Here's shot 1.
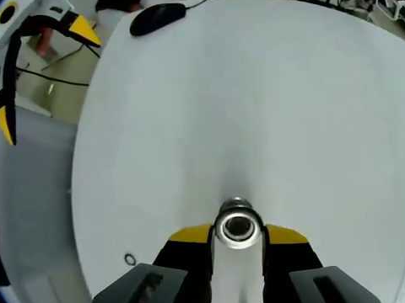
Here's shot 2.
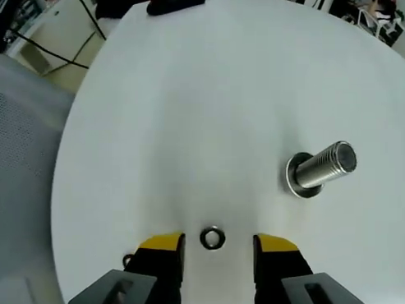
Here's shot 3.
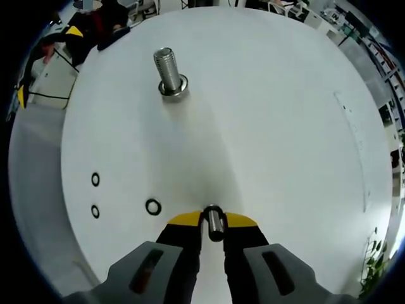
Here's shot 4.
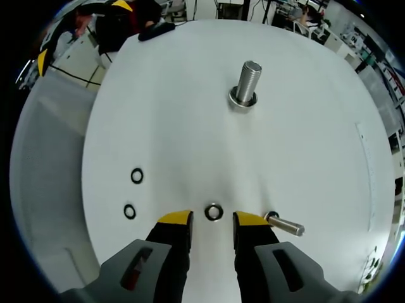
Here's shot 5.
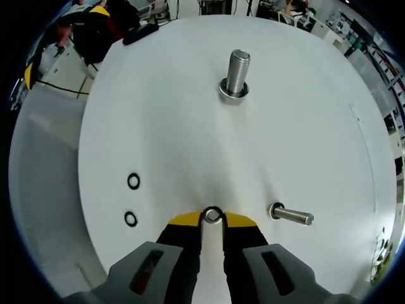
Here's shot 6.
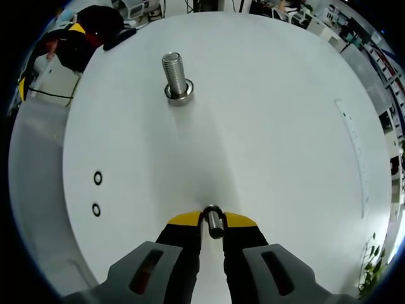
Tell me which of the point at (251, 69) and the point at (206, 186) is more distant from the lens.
The point at (251, 69)
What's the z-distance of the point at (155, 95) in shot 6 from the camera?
16.0 cm
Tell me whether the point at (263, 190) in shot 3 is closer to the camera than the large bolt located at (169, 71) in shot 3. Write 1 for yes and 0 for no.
0
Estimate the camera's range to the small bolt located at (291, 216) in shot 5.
8.7 cm
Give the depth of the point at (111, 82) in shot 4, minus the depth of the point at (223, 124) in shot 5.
4.1 cm
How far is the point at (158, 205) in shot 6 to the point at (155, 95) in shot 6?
14.0 cm
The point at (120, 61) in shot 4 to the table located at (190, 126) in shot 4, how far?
26.5 cm
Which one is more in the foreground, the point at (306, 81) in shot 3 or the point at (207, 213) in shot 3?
The point at (207, 213) in shot 3
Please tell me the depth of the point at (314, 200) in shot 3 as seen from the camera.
12.6 cm
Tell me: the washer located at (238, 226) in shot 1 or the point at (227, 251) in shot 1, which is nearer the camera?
The washer located at (238, 226) in shot 1
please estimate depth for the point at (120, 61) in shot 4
20.8 cm
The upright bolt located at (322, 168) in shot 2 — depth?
8.3 cm
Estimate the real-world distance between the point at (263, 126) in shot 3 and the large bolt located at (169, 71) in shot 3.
11.7 cm
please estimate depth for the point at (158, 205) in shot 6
13.0 cm
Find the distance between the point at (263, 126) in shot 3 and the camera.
14.3 cm
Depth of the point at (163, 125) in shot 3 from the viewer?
14.4 cm
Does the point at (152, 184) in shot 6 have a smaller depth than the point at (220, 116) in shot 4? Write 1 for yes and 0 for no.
1
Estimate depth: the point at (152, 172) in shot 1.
20.6 cm
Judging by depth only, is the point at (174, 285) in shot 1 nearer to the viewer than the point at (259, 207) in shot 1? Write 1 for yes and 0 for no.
1
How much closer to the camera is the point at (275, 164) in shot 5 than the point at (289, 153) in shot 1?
4.9 cm
